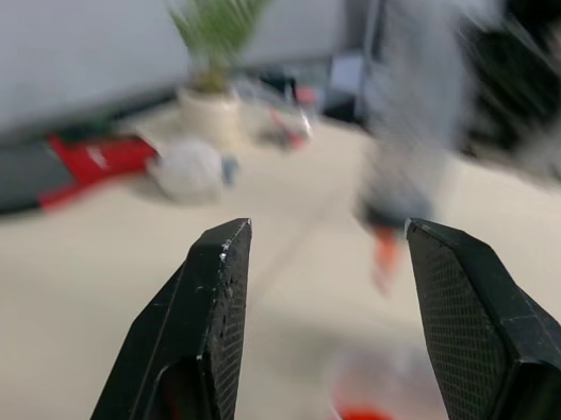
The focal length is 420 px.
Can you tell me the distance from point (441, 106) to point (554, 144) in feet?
0.36

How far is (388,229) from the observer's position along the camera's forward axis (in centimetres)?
20.0

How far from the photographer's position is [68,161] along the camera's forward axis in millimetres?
539

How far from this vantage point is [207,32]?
581 mm

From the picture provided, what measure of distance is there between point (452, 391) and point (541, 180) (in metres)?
0.25

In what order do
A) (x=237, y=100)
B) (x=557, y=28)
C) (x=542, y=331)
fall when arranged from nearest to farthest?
(x=542, y=331) < (x=557, y=28) < (x=237, y=100)

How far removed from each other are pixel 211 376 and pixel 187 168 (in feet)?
1.48

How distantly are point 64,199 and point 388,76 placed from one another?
1.376ft

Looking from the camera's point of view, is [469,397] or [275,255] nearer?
[469,397]

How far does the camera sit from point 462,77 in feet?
0.59

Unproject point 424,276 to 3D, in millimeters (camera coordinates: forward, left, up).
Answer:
(93, -32, -15)

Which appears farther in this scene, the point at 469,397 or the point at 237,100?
the point at 237,100

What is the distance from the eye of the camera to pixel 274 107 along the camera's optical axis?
2.517 feet

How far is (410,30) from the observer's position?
0.17m

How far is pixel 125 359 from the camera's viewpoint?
6.2cm

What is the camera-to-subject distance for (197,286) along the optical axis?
0.07 metres

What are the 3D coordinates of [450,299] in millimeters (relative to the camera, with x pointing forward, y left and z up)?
(76, -31, -16)

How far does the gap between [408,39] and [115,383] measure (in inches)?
6.48

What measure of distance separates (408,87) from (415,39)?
0.02m

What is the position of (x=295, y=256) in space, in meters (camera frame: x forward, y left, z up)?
(0.454, -0.016, -0.050)

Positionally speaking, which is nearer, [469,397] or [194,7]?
[469,397]

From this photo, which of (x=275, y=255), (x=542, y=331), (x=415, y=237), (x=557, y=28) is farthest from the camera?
(x=275, y=255)

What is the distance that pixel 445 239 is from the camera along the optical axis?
81mm
